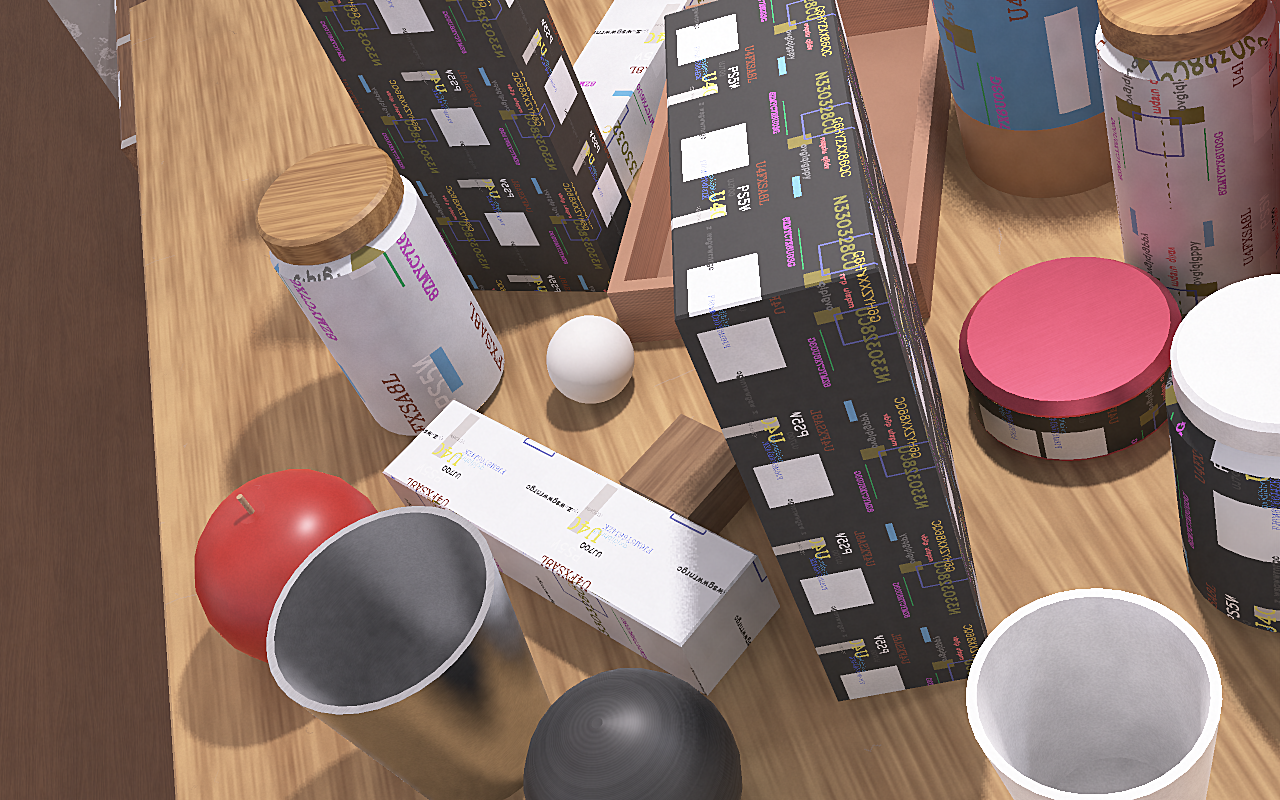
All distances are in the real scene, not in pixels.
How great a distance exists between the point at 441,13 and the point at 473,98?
0.045 meters

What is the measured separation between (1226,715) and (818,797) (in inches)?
5.51

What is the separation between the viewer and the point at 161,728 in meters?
1.650

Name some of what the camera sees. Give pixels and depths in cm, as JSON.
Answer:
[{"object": "can", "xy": [1070, 357], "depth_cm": 59.8}, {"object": "jar", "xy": [379, 286], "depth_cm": 66.4}]

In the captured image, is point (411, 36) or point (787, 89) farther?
point (411, 36)

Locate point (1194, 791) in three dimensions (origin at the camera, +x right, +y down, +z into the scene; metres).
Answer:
(0.158, 0.111, 0.444)

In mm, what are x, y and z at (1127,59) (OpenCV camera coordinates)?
(174, -122, 558)

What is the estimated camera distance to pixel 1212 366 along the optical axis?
0.478 metres

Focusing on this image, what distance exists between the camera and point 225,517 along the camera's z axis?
63.1 centimetres

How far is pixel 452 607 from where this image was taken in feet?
1.975

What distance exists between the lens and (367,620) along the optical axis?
59.3 cm

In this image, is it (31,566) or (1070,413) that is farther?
(31,566)

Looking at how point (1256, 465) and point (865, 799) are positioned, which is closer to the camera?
point (1256, 465)

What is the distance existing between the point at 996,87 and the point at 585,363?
214 millimetres

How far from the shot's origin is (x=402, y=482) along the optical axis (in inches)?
26.30

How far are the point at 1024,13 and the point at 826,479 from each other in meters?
0.262

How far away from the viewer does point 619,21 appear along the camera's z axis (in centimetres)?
85.4

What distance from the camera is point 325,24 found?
0.681 meters
